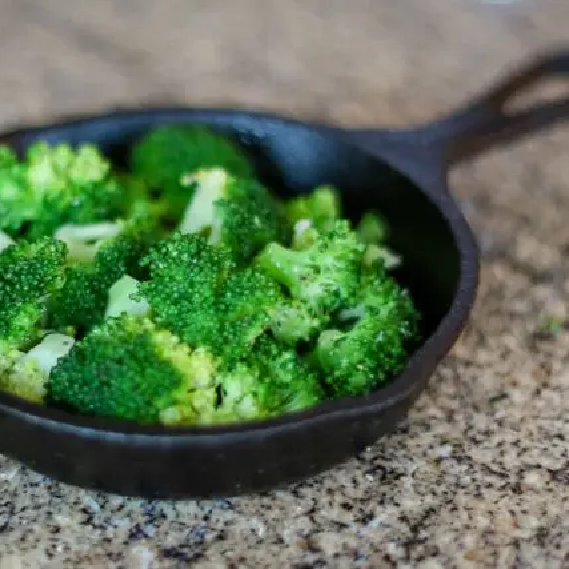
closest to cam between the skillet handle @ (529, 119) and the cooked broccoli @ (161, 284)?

the cooked broccoli

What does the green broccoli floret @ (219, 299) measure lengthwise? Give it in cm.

About 4.9cm, I think.

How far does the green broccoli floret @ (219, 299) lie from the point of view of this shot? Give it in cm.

Somewhere near 42.5cm.

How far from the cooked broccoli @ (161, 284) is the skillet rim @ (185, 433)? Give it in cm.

Estimated: 5.1cm.

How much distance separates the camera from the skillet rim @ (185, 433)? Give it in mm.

It's roughly 388mm from the lens.

